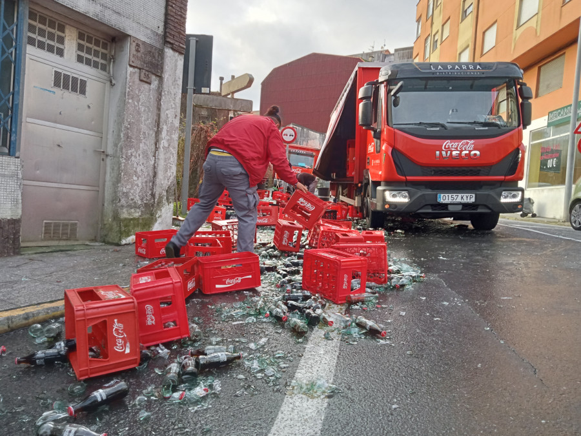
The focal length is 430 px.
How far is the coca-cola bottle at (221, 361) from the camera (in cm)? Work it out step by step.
Opposite edges: (196, 364), (241, 355)
True size ≈ 26.8 cm
Size in the image = √((241 − 196)² + (364 − 355)²) = 46 px
Distance = focal length × true size / size in the image = 430 × 26.8 / 46 = 250.5 cm
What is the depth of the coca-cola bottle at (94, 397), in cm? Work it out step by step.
Opposite edges: (67, 411), (128, 386)
True size ≈ 31.9 cm
Size in the image = √((128 − 67)² + (411 − 386)²) = 66 px
Distance = focal length × true size / size in the image = 430 × 31.9 / 66 = 207.8 cm
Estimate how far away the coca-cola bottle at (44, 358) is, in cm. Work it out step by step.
Opposite edges: (15, 361), (67, 354)
True size ≈ 30.7 cm
Size in the image = √((67 − 15)² + (361 − 354)²) = 52 px
Distance = focal length × true size / size in the image = 430 × 30.7 / 52 = 253.9 cm
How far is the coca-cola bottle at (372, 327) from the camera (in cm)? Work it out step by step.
Opposite edges: (355, 318), (386, 334)
True size ≈ 25.4 cm
Size in the image = √((386 − 355)² + (334 − 318)²) = 35 px
Distance = focal length × true size / size in the image = 430 × 25.4 / 35 = 312.1 cm
